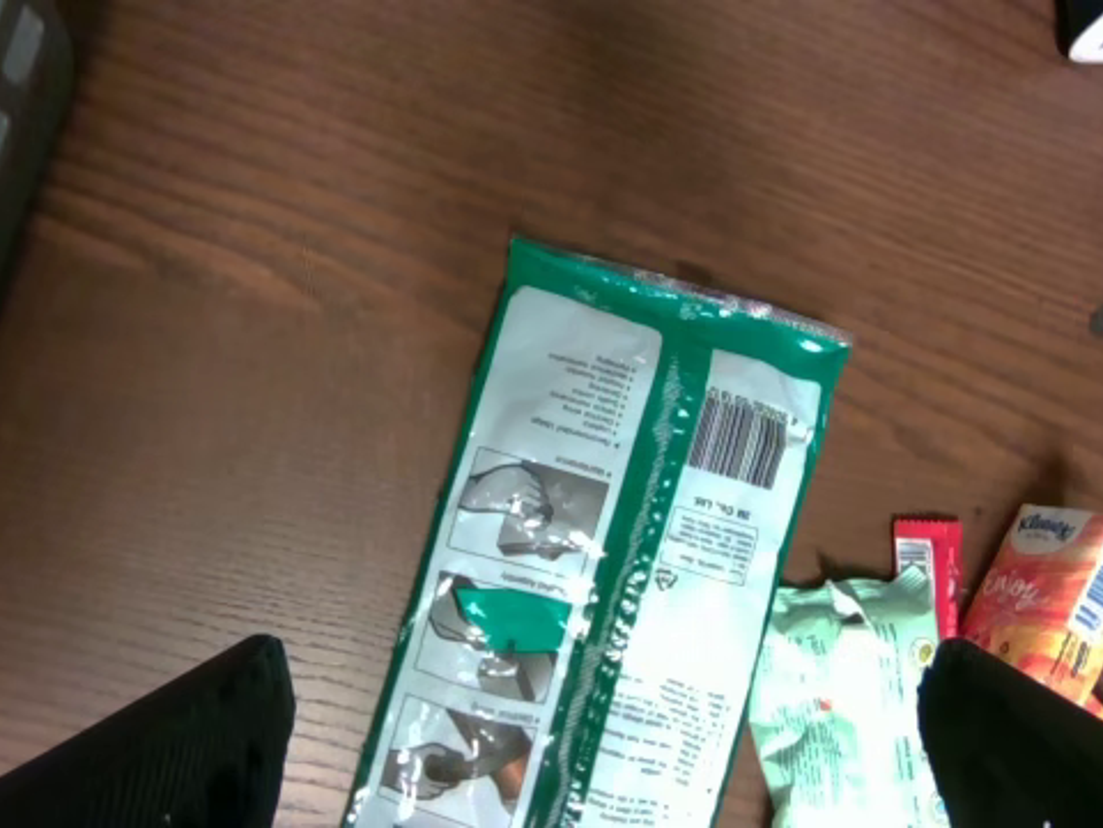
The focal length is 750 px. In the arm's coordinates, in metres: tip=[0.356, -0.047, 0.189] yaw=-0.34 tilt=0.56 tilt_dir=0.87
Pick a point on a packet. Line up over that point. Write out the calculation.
Packet: at (619, 573)
Spot straight below the gripper: (488, 537)
Offset right in the image ≈ 0.049 m
Offset up in the image ≈ -0.013 m
Image right, in the arm's axes = (cos(yaw), sin(yaw)) = (cos(-0.34), sin(-0.34)) = (0.943, -0.333)
Image up, in the arm's axes = (-sin(yaw), cos(yaw)) = (0.333, 0.943)
Move = offset right × image right + offset up × image up = 0.049 × (0.943, -0.333) + (-0.013) × (0.333, 0.943) = (0.042, -0.029) m
New position = tip + move = (0.356, -0.047) + (0.042, -0.029) = (0.398, -0.076) m
Distance to move = √(0.042² + (-0.029)²) = 0.051 m
Lined up already (within 0.02 m)? 0.051 ≥ 0.02, so no
